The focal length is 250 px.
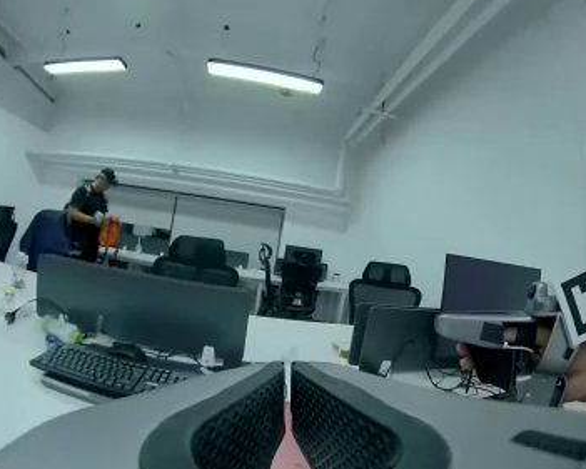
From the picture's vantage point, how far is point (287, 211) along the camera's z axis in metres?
3.913

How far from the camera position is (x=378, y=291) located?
1.772 m

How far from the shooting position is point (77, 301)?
688 mm

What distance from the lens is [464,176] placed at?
170.6 centimetres

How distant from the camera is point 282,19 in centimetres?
211.5

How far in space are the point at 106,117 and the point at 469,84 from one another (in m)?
4.782

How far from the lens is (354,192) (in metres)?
3.854

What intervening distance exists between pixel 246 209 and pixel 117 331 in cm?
330.3

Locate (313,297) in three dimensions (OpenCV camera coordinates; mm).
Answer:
(252, 795, 3085)

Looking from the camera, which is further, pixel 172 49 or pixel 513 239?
pixel 172 49

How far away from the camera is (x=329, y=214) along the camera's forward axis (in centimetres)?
396.5

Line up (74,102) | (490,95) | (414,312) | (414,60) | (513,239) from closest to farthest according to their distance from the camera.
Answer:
(414,312) < (513,239) < (490,95) < (414,60) < (74,102)

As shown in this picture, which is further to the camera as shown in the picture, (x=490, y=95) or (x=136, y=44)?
(x=136, y=44)

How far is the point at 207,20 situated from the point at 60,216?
2415mm

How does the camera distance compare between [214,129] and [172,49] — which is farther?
[214,129]

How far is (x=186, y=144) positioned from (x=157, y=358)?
11.450 ft

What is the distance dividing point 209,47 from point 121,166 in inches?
79.62

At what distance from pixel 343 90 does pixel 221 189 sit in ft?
7.320

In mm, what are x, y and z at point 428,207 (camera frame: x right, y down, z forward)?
(1218, -243, 2119)

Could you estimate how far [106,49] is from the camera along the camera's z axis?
2.389 m

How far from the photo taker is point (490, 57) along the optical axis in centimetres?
140.9

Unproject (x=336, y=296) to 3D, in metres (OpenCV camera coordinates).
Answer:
(0.656, 0.931, 3.703)

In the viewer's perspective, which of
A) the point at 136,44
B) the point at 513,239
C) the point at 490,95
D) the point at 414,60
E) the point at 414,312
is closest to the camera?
the point at 414,312
